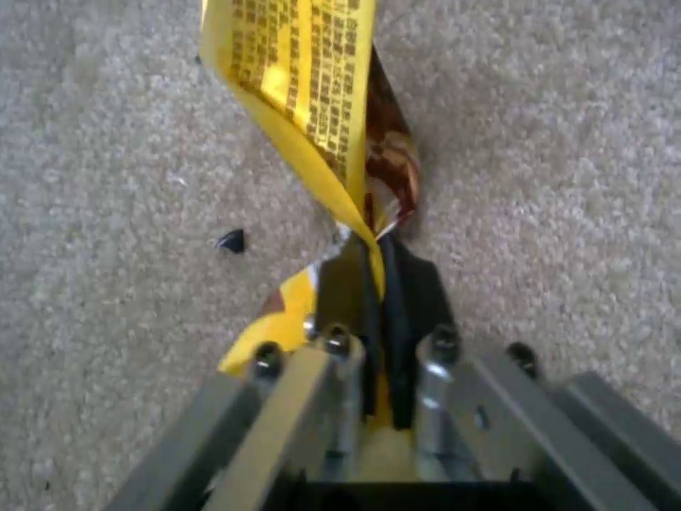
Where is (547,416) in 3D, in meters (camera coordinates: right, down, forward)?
(0.041, 0.024, 0.067)

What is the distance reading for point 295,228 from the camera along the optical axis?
5.54 inches

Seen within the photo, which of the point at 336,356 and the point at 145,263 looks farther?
the point at 145,263

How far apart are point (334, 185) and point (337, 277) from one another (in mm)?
24

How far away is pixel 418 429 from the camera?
0.096 metres

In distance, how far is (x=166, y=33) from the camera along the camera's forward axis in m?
0.164

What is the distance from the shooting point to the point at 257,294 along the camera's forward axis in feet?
0.446

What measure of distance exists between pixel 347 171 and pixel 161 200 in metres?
0.083

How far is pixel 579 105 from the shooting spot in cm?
13.7

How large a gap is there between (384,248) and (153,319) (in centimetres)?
9.4

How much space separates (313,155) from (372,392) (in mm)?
60

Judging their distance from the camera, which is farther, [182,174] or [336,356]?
[182,174]

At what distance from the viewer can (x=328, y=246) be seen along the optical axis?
0.457 ft

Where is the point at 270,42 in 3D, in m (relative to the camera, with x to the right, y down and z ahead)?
(-0.023, -0.052, 0.111)

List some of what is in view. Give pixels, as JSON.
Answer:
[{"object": "yellow wrapper", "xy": [311, 93]}]

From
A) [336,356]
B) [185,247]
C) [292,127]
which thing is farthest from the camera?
[185,247]

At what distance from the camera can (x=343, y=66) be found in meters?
0.108

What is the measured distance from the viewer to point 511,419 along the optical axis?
0.070 meters
